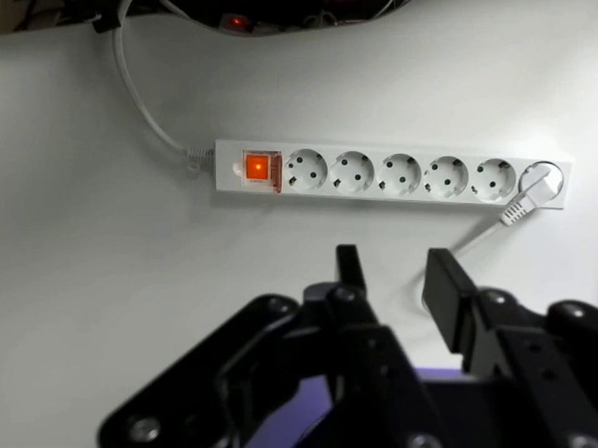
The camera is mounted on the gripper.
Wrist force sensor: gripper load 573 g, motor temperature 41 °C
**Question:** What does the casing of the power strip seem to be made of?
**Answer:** It seems to be made of white plastic.

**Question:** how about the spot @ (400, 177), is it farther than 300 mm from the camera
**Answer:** yes

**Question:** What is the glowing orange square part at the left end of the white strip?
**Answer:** A lit power switch

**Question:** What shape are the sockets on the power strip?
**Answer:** Round

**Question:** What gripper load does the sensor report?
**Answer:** 573 g

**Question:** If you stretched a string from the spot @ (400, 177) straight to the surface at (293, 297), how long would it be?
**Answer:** 175 mm

